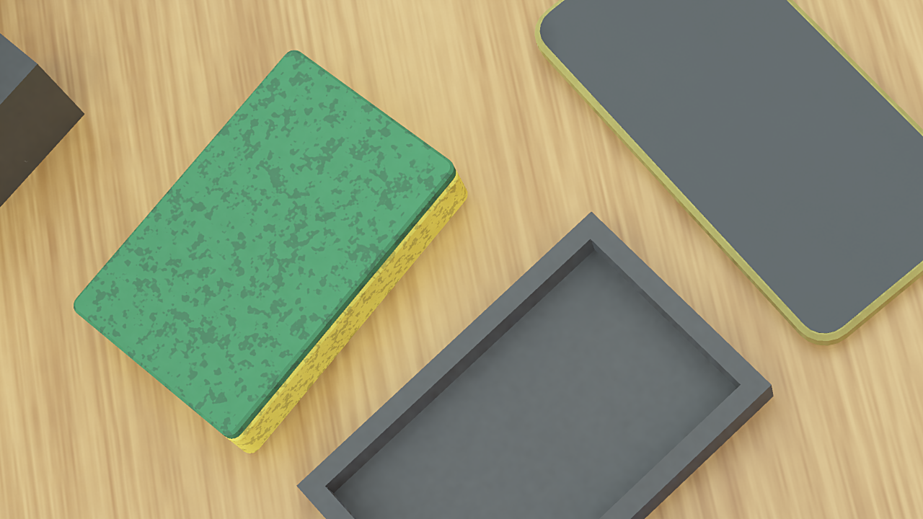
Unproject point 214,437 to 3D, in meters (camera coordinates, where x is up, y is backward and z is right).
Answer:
(-0.058, -0.649, -0.080)

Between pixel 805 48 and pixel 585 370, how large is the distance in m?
0.127

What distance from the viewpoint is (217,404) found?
0.624 m

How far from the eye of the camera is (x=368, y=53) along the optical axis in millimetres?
684

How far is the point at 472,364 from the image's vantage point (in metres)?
0.637

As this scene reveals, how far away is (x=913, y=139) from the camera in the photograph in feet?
2.060

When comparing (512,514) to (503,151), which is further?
(503,151)

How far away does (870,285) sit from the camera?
24.23 inches

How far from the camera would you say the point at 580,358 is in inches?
24.85

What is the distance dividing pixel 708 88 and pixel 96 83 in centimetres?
21.5

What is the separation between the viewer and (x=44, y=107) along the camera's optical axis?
67.6 centimetres

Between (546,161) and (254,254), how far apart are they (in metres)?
0.101

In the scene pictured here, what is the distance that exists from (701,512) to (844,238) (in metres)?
0.097

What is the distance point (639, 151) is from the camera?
0.645 meters

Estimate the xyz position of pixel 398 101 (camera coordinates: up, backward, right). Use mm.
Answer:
(53, -676, -21)

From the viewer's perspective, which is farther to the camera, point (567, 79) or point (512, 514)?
point (567, 79)

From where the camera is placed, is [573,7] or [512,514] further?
[573,7]
